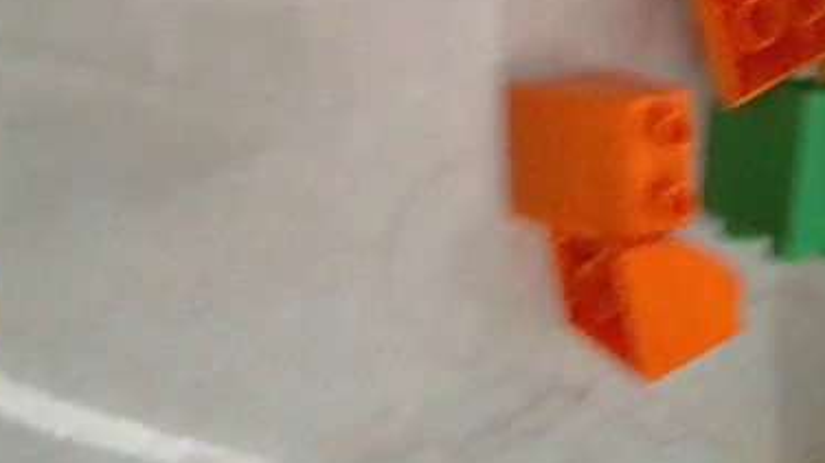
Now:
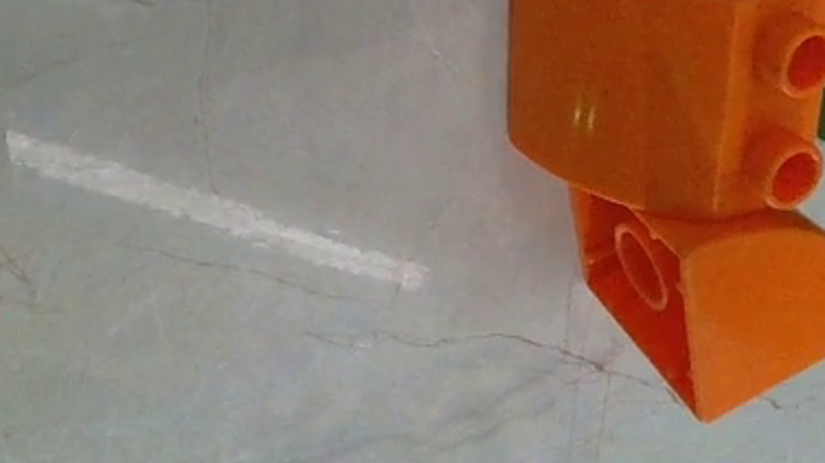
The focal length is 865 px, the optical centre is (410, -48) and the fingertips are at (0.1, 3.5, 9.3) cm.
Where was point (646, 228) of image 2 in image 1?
[599, 256]
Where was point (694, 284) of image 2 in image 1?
[627, 277]
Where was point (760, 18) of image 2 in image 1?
[648, 107]
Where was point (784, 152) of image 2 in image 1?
[671, 189]
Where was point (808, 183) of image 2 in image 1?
[687, 209]
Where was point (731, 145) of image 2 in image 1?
[641, 189]
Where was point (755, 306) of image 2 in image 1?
[669, 297]
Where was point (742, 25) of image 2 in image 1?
[639, 111]
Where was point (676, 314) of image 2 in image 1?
[622, 311]
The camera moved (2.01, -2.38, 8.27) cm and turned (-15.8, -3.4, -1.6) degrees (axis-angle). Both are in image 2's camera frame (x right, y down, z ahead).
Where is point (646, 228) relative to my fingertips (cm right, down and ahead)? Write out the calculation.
In image 1: (599, 256)
Lens distortion: small
Corrected for the turn = (599, 256) rotated by (15.8, 3.4, 1.6) degrees = (637, 14)
Disparity in y = 14 - 228 = -214 px
Pixels from centre = 14 - (-48) = 62 px
Depth = (focal length * move down - pixels from centre * move ahead) / disparity = (865 * (-2.38) - 62 * 8.27) / (-214) = (-2058.7 - 512.74) / (-214) = -2571.44 / (-214) = 12.0 cm
Right of the camera = (x - centre x) * depth / focal length = (646 - 410) * 12.0 / 865 = 3.3 cm
Down from the camera = (y - centre y) * depth / focal length = (228 - (-48)) * 12.0 / 865 = 3.8 cm
Offset = (right, down, depth) - fingertips = (3.3, 3.8, 12.0) - (0.1, 3.5, 9.3) = (3.2, 0.3, 2.7) cm
Is that point where the fingertips would close? no
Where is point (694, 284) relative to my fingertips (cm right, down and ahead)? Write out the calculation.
In image 1: (627, 277)
Lens distortion: small
Corrected for the turn = (627, 277) rotated by (15.8, 3.4, 1.6) degrees = (662, 34)
Disparity in y = 34 - 284 = -250 px
Pixels from centre = 34 - (-48) = 82 px
Depth = (focal length * move down - pixels from centre * move ahead) / disparity = (865 * (-2.38) - 82 * 8.27) / (-250) = (-2058.7 - 678.14) / (-250) = -2736.84 / (-250) = 10.9 cm
Right of the camera = (x - centre x) * depth / focal length = (694 - 410) * 10.9 / 865 = 3.6 cm
Down from the camera = (y - centre y) * depth / focal length = (284 - (-48)) * 10.9 / 865 = 4.2 cm
Offset = (right, down, depth) - fingertips = (3.6, 4.2, 10.9) - (0.1, 3.5, 9.3) = (3.5, 0.7, 1.6) cm
Is that point where the fingertips would close? maybe
